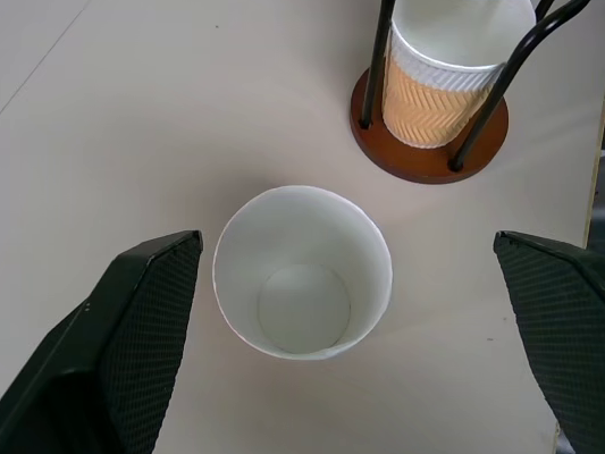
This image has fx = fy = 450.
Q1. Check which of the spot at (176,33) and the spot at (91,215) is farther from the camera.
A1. spot at (176,33)

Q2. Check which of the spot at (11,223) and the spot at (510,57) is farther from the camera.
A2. spot at (11,223)

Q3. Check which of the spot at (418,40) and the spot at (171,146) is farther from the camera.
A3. spot at (171,146)

